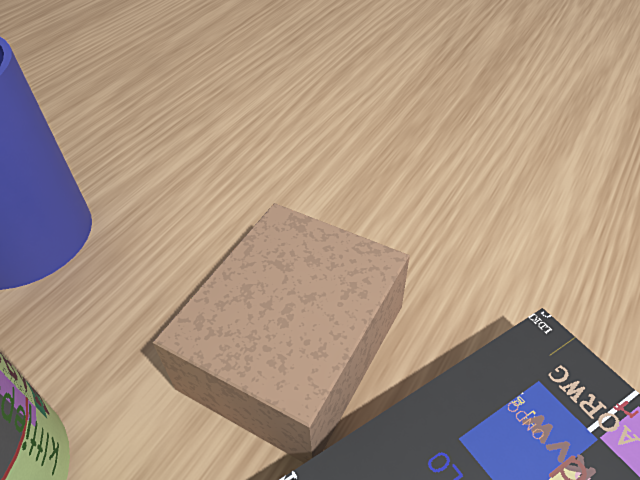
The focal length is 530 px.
### Camera distance of the point at (388,46)?
41.1 cm

### Which object, the box at pixel (286,329) or the point at (343,65), has more distance to the camera?
The point at (343,65)

### the depth at the point at (52,225)?
25.5 cm

